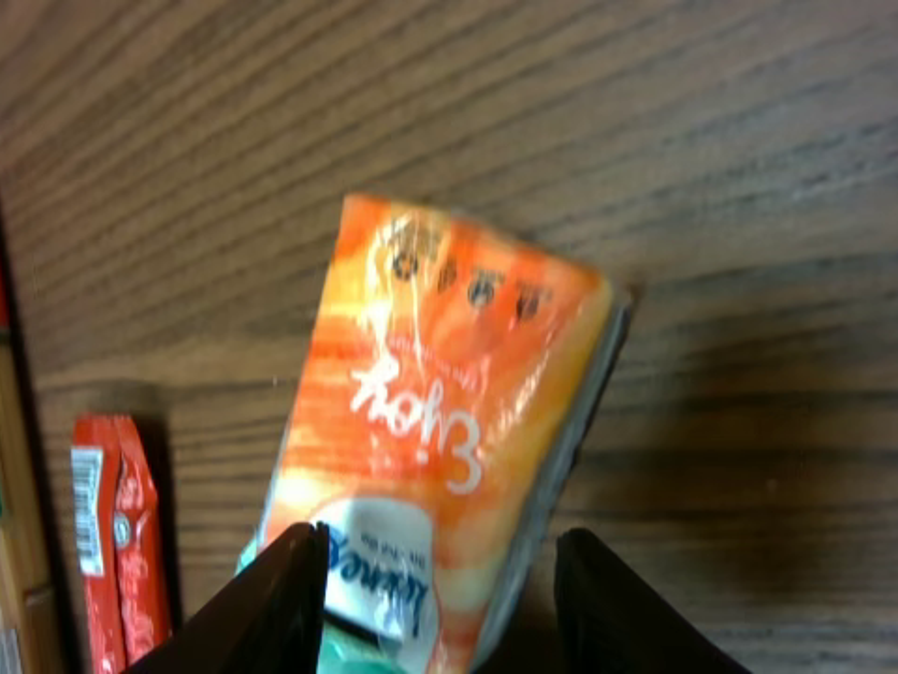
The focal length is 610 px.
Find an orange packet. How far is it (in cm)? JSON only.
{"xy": [464, 343], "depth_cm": 9.9}
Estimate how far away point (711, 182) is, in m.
0.107
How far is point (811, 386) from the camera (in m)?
0.101
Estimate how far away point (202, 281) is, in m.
0.155
